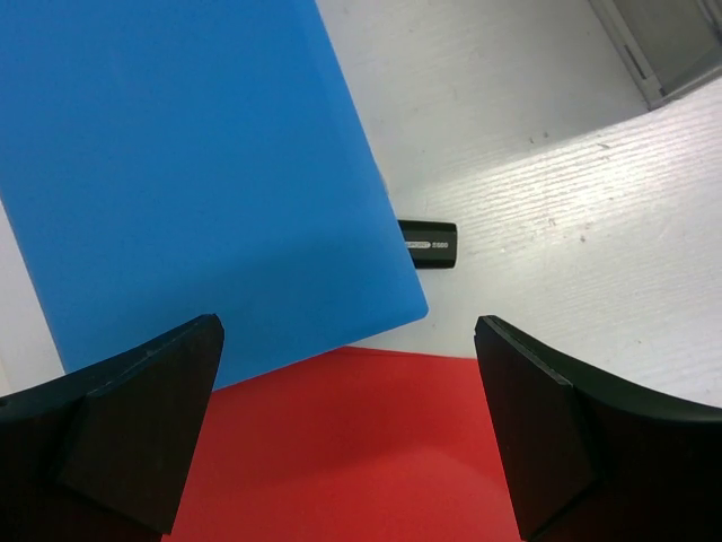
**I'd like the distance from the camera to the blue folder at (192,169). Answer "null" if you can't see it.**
Maybe 23.0cm.

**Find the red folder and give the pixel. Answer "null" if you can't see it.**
(339,463)

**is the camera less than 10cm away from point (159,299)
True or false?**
false

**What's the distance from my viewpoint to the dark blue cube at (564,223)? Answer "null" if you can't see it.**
null

